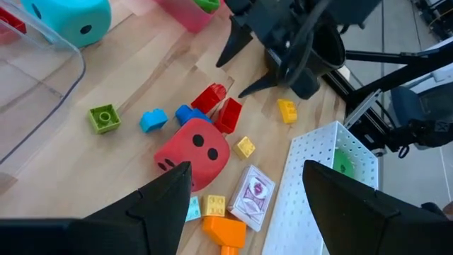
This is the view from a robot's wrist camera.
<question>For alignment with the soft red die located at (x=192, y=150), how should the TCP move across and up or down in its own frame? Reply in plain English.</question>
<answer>Move 58 mm to the left and 74 mm down.</answer>
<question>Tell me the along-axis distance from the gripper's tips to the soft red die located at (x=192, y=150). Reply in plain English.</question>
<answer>180 mm ahead.</answer>
